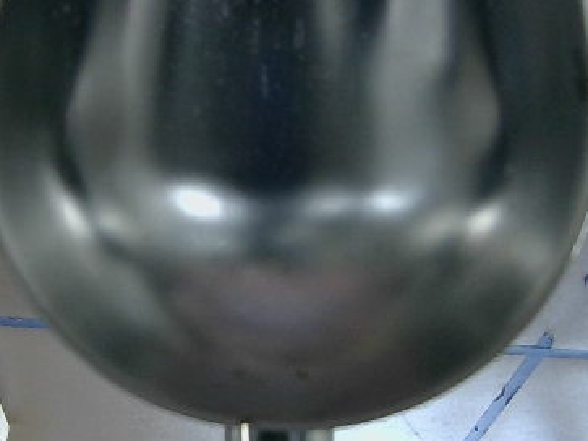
depth excess of the point at column 478, row 409 over the scoop at column 287, row 106	429 mm
distance the point at column 562, row 177 to the scoop at column 287, row 106	41 mm
the point at column 329, row 119 camera range	102 mm
